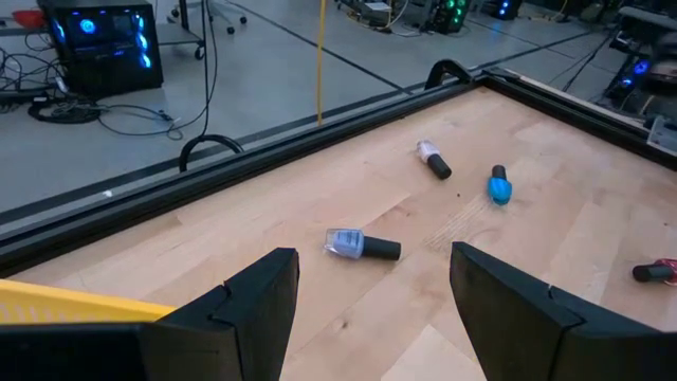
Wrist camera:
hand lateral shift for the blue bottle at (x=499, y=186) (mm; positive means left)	-163
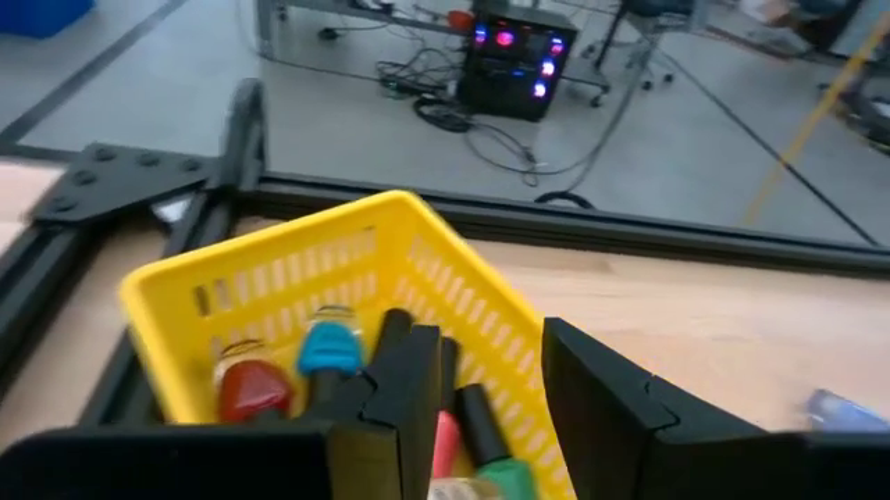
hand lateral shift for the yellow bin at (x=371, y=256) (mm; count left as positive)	+45
